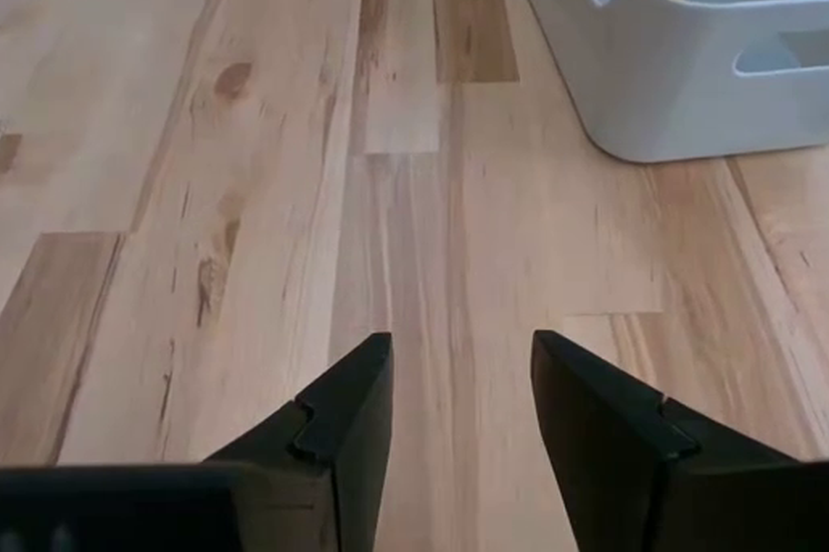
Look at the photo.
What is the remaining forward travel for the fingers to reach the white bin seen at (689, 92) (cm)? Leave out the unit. 11.4
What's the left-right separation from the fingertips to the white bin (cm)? 9.3 right
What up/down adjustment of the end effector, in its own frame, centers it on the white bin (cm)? 4.8 up
